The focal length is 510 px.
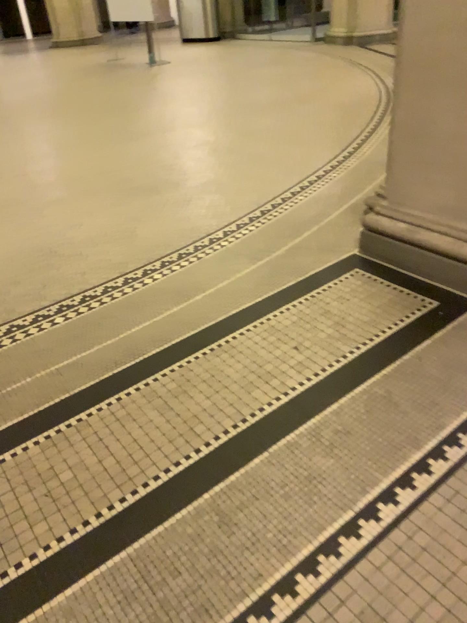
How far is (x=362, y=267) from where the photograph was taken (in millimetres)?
2662

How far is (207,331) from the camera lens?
89.4 inches

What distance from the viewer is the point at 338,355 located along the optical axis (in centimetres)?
206

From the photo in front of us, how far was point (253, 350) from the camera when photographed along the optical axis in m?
2.13

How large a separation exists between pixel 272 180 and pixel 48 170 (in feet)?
6.78

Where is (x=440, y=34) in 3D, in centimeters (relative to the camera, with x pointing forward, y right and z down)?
(207, 84, -109)

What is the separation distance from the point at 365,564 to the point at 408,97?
1.92 m

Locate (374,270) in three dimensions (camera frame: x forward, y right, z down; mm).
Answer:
(2631, 731, -178)

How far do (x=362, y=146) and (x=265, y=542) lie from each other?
3.81 meters

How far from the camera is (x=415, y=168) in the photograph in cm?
241

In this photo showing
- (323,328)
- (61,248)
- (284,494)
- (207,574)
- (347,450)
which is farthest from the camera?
(61,248)

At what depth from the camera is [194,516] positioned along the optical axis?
1.49 metres

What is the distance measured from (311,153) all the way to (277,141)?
52cm

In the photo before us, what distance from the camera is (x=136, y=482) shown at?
5.27ft

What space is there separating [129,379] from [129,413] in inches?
7.6

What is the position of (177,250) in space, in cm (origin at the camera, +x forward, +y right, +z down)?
(299, -32, -32)

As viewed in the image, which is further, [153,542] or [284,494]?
[284,494]

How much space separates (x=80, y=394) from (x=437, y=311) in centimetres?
155

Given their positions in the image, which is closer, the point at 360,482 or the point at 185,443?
the point at 360,482

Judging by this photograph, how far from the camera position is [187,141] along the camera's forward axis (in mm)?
4988

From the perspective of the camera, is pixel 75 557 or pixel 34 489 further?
pixel 34 489

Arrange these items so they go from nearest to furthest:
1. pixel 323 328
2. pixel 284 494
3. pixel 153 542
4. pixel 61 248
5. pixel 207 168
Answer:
pixel 153 542 → pixel 284 494 → pixel 323 328 → pixel 61 248 → pixel 207 168

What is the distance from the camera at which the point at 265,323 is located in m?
2.29
